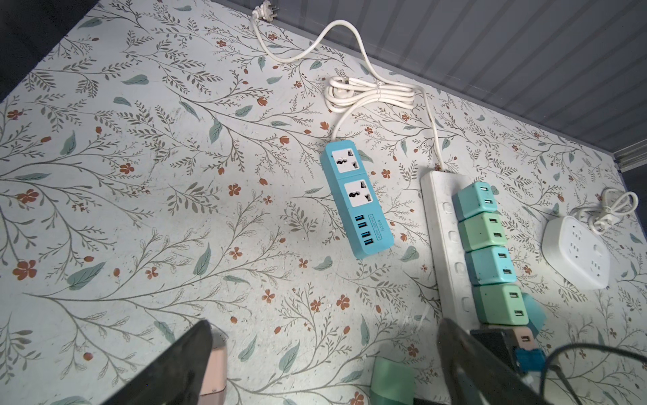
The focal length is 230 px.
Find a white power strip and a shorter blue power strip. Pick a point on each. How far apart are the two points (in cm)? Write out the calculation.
White power strip: pixel (445, 241), depth ≈ 32.2 cm
Shorter blue power strip: pixel (357, 200), depth ≈ 31.0 cm
Gap across the image ≈ 13.7 cm
Depth gap = 32.2 - 31.0 = 1.2 cm
Straight-line distance = √(gap across the image² + depth gap²) = √(13.7² + 1.2²) = 13.8 cm
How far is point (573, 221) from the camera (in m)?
0.40
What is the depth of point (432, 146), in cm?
42.5
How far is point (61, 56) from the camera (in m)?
0.31
